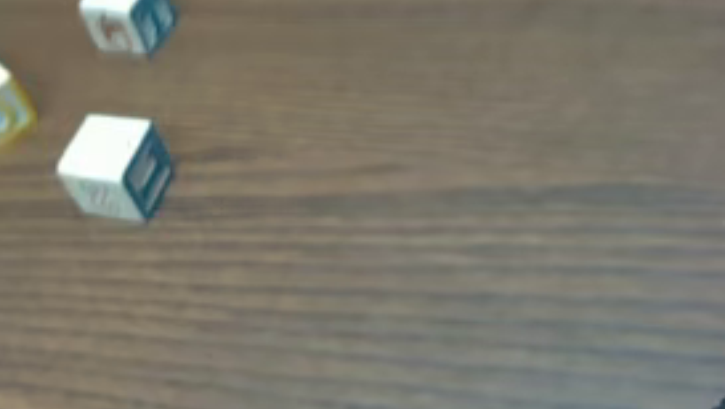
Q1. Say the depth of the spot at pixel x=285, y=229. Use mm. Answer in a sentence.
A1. The camera is separated from the spot at pixel x=285, y=229 by 331 millimetres.

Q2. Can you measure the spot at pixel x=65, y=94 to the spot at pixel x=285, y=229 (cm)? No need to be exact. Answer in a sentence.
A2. Between the spot at pixel x=65, y=94 and the spot at pixel x=285, y=229, the distance is 15 centimetres.

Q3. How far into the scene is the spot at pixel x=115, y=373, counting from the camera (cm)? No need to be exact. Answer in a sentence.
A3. The spot at pixel x=115, y=373 lies at roughly 30 centimetres from the camera.

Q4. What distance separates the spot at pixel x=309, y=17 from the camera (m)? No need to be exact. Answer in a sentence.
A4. The z-distance from the camera to the spot at pixel x=309, y=17 is 0.41 metres.

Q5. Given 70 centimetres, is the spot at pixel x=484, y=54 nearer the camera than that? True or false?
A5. True.

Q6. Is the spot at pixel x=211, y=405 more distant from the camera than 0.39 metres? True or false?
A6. False.

